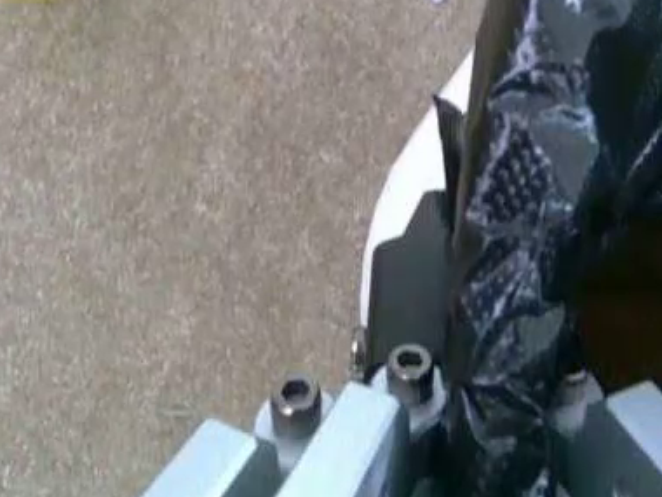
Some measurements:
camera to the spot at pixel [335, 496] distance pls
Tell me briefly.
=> The spot at pixel [335, 496] sits 72 millimetres from the camera.
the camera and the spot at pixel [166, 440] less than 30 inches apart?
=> Yes.
